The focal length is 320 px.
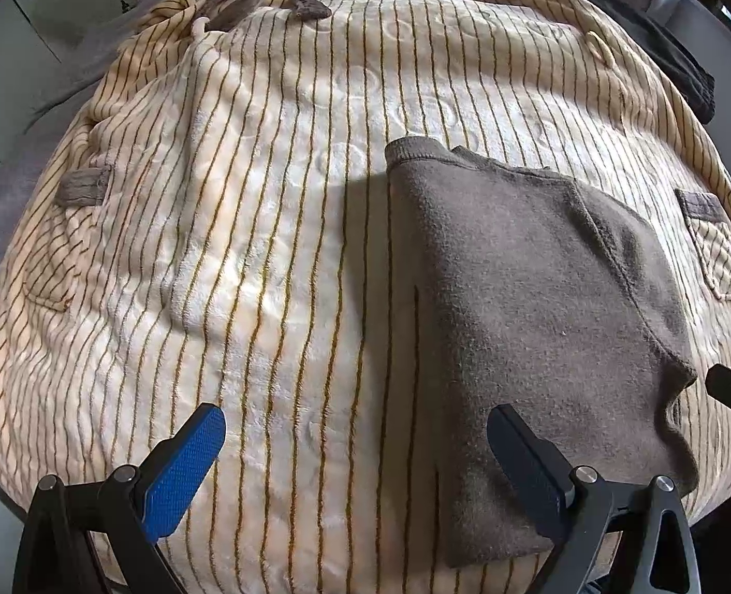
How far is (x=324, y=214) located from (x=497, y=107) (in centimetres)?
22.6

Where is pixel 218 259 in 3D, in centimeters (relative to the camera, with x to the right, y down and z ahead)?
(-11.8, -3.1, 23.7)

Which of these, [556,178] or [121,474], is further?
[556,178]

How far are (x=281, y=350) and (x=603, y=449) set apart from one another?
9.10 inches

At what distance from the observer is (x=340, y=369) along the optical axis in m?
0.209

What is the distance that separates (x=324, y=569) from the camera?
0.510 feet

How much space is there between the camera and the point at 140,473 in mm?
59

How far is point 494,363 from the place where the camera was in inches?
6.52

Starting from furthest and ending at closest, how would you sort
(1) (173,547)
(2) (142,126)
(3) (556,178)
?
(2) (142,126) > (3) (556,178) > (1) (173,547)

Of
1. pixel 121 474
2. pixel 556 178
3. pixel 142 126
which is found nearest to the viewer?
pixel 121 474

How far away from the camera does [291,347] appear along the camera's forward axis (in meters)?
0.214

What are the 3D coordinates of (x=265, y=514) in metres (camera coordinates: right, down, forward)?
(-0.068, 0.148, 0.174)

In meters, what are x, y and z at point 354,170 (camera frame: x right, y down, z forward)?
(-0.009, -0.113, 0.271)

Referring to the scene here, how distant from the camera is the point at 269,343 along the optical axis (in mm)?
215

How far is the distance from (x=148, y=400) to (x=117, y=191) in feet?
0.763

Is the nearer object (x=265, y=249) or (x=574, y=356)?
(x=574, y=356)

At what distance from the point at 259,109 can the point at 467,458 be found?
1.168 feet

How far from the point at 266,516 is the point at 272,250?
20.1cm

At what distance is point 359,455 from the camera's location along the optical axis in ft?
0.628

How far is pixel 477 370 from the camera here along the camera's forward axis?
0.165 metres

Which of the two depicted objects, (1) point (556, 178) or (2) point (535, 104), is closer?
(1) point (556, 178)

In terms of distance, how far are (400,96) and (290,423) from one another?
1.082 ft

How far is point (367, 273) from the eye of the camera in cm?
23.7
